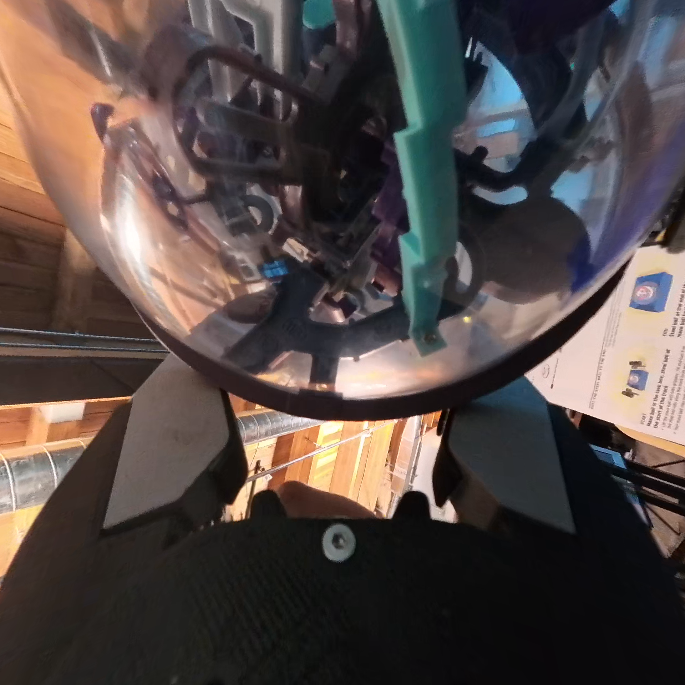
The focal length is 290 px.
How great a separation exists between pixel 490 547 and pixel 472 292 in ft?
0.16

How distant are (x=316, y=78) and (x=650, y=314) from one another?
0.61m

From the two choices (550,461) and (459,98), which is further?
(550,461)

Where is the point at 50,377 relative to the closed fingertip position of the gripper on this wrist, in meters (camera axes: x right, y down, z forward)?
(-1.135, 0.153, 0.966)

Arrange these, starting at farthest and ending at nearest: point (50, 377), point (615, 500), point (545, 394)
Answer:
1. point (50, 377)
2. point (545, 394)
3. point (615, 500)

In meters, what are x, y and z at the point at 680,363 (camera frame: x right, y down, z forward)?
(0.471, 0.029, 0.400)

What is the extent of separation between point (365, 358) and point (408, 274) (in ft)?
0.08

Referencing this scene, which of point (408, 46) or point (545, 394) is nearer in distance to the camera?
point (408, 46)

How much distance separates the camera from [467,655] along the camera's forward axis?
39 millimetres

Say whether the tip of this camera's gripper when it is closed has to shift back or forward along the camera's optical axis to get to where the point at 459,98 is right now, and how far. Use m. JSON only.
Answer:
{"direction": "back", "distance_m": 0.111}

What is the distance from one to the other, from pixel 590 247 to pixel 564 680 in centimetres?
7.2

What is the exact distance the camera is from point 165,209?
6.2 cm

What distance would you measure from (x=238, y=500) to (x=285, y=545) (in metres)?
3.80

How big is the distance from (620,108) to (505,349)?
0.05m

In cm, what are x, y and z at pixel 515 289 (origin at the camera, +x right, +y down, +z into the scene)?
(3.8, -1.2, 6.4)

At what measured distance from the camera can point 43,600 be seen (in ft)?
0.15

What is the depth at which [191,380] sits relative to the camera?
91 millimetres

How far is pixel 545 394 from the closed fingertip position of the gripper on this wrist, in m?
0.59

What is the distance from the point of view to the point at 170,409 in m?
0.08

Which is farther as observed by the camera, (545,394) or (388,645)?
(545,394)

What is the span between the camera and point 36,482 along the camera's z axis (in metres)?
1.17

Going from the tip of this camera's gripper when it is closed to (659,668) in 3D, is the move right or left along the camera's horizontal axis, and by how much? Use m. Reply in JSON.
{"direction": "right", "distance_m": 0.045}

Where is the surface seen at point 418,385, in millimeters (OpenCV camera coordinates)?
(19, 11, 73)

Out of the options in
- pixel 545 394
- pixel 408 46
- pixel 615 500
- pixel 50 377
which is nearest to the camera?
pixel 408 46

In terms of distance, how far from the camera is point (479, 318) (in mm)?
65

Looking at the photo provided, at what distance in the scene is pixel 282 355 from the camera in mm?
75

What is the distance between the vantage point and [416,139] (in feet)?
0.14
